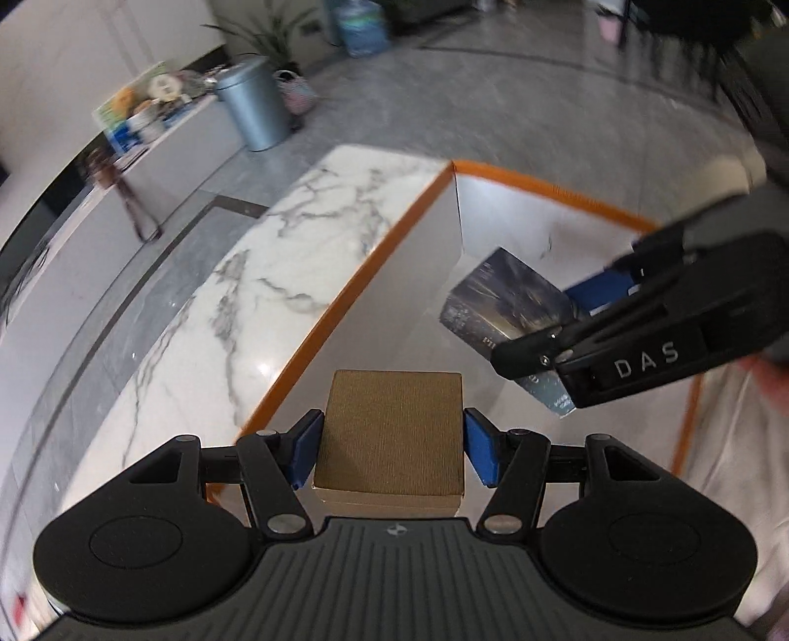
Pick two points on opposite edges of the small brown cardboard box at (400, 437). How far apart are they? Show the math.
Physical span ≈ 5.0 cm
Endpoints: (322, 434), (462, 441)
Span in the image = √((462 − 322)² + (441 − 434)²) = 140 px
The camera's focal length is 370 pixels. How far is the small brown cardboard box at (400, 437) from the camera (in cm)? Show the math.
Depth = focal length × physical span ÷ span in the image = 370 × 5.0 ÷ 140 = 13.2 cm
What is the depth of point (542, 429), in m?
0.257
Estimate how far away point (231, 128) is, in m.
1.393
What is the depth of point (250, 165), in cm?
138.4
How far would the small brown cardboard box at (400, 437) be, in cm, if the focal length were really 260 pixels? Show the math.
Depth = focal length × physical span ÷ span in the image = 260 × 5.0 ÷ 140 = 9.3 cm
